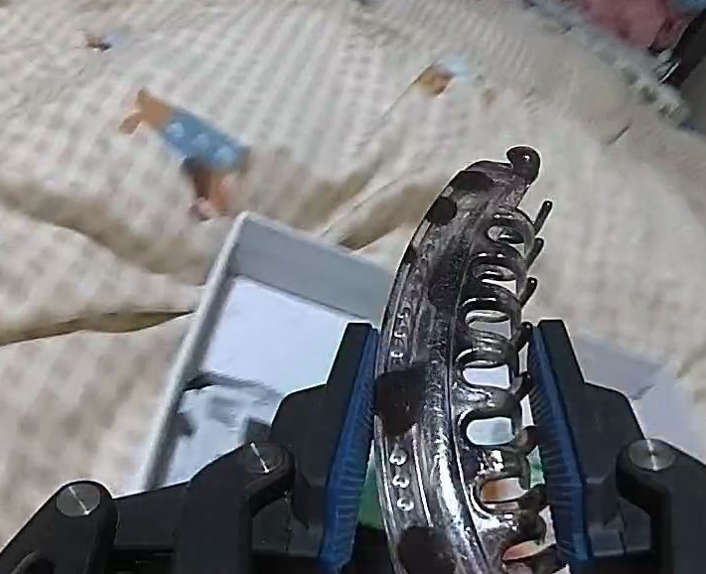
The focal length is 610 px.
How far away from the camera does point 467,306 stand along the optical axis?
0.121 metres

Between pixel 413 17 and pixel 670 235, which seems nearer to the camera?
pixel 670 235

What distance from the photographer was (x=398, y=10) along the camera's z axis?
0.699 metres

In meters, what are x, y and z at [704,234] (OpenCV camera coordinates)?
(0.264, -0.033, 0.406)

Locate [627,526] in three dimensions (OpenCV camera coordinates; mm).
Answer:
(34, 33, 70)

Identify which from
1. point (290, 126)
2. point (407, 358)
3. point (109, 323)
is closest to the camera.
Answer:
point (407, 358)

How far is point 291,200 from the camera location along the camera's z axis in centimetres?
31.2

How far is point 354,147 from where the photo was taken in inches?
13.37

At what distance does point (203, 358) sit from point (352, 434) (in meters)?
0.169

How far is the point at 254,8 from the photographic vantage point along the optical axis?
40.2 centimetres

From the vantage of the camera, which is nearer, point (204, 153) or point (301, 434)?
point (301, 434)

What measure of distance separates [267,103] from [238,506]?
0.942 feet

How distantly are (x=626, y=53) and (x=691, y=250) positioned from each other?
3.306 ft

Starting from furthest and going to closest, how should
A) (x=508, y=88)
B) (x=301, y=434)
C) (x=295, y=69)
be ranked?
1. (x=508, y=88)
2. (x=295, y=69)
3. (x=301, y=434)

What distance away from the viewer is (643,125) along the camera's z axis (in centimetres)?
92.8

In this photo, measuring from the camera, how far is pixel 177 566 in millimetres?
66

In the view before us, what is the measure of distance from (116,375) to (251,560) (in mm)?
173

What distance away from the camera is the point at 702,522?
63 millimetres

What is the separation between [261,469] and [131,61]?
277 millimetres

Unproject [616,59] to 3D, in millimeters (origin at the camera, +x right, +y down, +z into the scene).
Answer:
(533, -459, 1098)

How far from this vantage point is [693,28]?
4.146 ft

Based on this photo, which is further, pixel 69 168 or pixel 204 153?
pixel 204 153

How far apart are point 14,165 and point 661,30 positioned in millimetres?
1508
